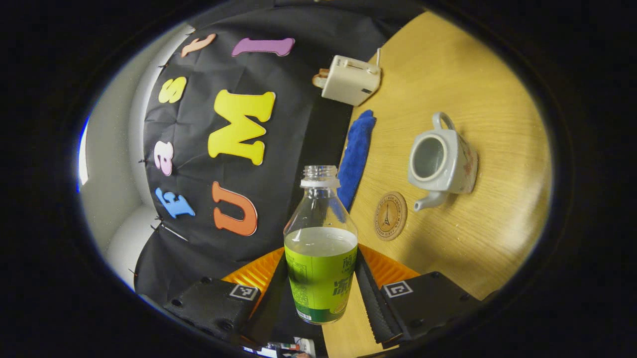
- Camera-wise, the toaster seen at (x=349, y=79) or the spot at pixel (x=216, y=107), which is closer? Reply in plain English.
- The toaster seen at (x=349, y=79) is the nearer one.
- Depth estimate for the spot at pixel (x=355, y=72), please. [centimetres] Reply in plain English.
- Approximately 31.2 cm.
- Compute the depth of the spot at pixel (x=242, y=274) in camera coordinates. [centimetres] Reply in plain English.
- The camera is 7.8 cm from the spot at pixel (x=242, y=274).
